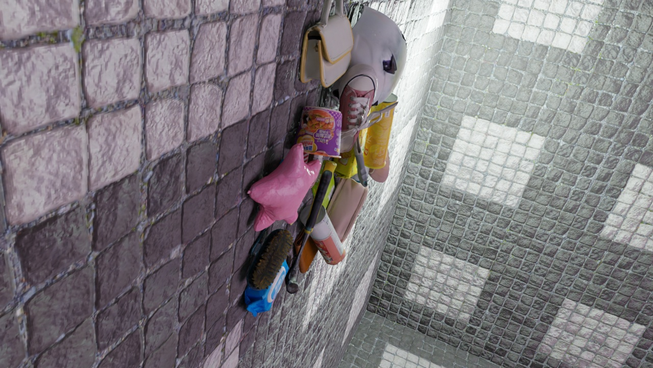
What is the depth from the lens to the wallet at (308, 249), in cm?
133.0
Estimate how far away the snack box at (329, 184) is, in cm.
130.8
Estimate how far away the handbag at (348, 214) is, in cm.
147.1
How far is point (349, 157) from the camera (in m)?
1.336
